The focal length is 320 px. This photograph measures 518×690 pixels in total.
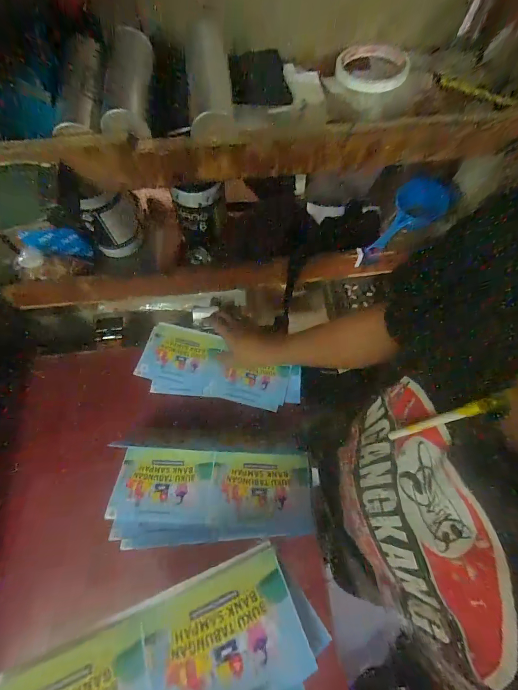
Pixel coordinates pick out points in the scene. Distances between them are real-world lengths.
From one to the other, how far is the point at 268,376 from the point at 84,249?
0.426 meters

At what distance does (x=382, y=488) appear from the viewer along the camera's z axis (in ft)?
1.057

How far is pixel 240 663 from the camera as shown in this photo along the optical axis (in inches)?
12.05

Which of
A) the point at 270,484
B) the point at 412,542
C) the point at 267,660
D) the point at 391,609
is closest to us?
the point at 412,542

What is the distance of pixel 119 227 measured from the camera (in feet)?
1.869

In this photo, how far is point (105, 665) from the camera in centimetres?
31.4

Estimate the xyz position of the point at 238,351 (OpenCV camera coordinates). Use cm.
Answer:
(-3.9, 1.1, 59.2)

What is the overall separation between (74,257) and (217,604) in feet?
1.938

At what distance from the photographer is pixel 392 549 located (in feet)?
1.010

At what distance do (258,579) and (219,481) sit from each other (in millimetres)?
170

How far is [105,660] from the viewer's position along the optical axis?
31.8cm

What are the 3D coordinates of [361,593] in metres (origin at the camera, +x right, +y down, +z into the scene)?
(0.119, 0.288, 0.370)

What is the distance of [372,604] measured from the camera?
1.174 ft

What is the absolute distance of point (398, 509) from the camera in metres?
0.295

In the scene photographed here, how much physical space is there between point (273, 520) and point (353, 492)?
151 millimetres

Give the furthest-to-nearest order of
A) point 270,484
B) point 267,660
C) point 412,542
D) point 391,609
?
1. point 270,484
2. point 391,609
3. point 267,660
4. point 412,542

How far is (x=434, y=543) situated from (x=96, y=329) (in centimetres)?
69.0

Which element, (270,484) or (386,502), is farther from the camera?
(270,484)

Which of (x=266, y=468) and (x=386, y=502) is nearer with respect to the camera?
(x=386, y=502)

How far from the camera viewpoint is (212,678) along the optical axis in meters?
0.302

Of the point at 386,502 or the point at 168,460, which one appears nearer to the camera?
the point at 386,502

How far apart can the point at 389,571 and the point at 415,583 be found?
52mm

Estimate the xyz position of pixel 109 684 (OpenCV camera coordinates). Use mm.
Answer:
(-143, 325, 305)
